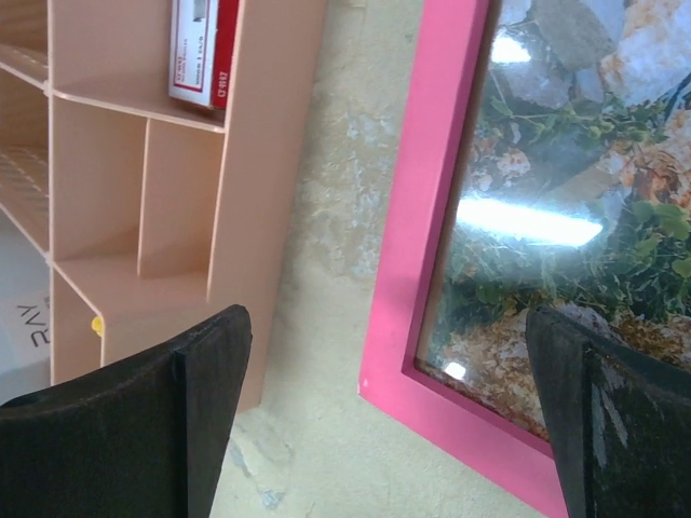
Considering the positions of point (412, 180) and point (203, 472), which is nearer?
point (203, 472)

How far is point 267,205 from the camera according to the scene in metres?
0.24

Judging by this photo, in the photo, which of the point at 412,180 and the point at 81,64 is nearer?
the point at 412,180

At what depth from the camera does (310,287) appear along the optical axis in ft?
0.80

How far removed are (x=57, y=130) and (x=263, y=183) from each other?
0.293 feet

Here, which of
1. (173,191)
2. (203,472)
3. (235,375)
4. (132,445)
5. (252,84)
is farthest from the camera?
(173,191)

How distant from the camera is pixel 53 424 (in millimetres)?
67

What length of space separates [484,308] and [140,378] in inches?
4.44

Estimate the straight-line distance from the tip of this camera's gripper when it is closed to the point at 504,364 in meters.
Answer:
0.05

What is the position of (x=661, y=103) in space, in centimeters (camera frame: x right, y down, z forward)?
(8.6, -4.2, 11.9)

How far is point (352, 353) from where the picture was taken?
22.7 centimetres

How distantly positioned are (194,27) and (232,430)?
236 mm

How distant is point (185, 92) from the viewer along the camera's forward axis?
0.23 m

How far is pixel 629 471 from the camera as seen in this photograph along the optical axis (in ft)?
0.26

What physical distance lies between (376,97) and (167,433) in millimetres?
154

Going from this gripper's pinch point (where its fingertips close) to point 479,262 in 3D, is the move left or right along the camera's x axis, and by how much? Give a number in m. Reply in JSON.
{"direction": "right", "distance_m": 0.034}

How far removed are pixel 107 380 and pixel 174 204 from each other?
5.98 inches

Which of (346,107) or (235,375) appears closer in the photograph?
(235,375)

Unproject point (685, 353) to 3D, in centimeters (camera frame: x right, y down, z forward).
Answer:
(9.4, 2.6, 12.0)

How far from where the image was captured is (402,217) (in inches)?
6.87

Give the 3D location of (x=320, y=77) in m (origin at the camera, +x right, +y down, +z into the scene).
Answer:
(-0.011, -0.085, 0.223)

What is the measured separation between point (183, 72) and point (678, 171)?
8.11 inches

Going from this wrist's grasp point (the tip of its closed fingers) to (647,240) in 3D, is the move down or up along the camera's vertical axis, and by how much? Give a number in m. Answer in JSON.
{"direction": "up", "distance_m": 0.023}

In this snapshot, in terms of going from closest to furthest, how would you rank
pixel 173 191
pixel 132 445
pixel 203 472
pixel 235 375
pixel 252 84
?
1. pixel 132 445
2. pixel 203 472
3. pixel 235 375
4. pixel 252 84
5. pixel 173 191

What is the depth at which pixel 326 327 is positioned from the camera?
0.24 metres

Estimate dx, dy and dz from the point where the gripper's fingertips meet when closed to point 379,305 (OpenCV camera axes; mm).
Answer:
(0, 1, 38)

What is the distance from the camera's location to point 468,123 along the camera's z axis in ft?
0.52
